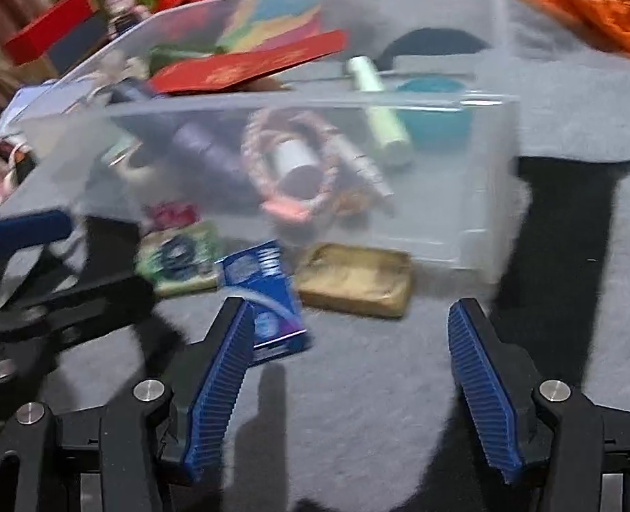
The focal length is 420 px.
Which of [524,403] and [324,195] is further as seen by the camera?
[324,195]

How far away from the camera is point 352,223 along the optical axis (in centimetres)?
15.1

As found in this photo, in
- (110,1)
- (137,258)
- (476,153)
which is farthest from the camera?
(110,1)

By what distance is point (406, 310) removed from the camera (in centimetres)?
14.7

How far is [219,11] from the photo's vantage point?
0.259 meters

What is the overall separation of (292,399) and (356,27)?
218mm

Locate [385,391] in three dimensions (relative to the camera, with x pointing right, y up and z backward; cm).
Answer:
(2.2, -4.4, -13.0)

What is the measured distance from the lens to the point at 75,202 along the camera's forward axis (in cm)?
22.9

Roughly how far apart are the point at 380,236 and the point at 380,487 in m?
0.086

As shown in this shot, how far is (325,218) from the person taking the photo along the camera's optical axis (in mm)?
154

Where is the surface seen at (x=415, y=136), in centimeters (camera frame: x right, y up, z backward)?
(2.7, 3.2, -10.9)

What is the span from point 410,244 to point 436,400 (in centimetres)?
5.6

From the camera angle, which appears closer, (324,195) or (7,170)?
(324,195)

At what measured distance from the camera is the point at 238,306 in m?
0.114

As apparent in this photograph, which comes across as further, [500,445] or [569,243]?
[569,243]

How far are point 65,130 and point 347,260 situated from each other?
145 mm

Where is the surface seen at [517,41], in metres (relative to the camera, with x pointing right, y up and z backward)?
(0.194, 0.203, -0.336)

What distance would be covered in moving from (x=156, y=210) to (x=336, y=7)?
16.4 centimetres

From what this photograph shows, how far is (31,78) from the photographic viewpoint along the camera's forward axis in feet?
3.242

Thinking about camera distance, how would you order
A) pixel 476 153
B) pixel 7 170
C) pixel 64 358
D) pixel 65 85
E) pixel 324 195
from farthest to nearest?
pixel 7 170 → pixel 65 85 → pixel 64 358 → pixel 324 195 → pixel 476 153

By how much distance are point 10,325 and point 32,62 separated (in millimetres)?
1253

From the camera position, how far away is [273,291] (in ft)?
0.518

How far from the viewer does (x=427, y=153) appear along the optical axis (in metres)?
0.112
